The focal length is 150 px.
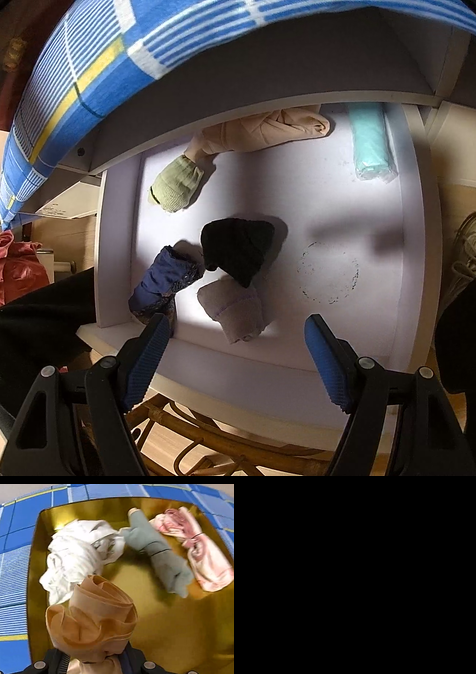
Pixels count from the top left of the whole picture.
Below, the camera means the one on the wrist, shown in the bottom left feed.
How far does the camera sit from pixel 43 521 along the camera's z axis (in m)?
0.203

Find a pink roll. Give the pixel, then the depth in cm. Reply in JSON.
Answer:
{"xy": [202, 548], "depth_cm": 19.1}

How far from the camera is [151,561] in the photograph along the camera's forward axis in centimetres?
20.3

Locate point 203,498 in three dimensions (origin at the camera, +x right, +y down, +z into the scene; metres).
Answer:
(0.279, -0.257, 0.364)

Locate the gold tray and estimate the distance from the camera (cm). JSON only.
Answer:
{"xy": [183, 646], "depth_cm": 17.1}

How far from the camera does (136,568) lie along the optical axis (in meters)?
0.214

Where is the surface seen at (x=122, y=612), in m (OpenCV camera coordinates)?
(0.004, 0.021, 0.094)

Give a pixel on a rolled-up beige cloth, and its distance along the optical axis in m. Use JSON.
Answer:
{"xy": [95, 619], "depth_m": 0.088}

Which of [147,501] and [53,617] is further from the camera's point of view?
[147,501]

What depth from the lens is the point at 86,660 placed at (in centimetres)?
8.4

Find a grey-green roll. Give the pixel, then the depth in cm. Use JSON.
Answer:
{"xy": [161, 553], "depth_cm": 18.9}

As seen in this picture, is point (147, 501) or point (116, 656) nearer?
point (116, 656)

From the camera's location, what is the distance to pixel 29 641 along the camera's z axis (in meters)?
0.107

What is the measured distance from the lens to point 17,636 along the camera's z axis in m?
0.159

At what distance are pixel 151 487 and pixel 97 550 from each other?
0.977 ft

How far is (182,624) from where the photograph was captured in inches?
7.28

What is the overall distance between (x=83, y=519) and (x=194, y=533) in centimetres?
18.2

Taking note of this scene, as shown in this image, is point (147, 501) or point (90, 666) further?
point (147, 501)

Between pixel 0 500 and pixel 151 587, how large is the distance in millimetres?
438

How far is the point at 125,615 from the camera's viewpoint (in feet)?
0.312

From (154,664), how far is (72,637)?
5.2 cm
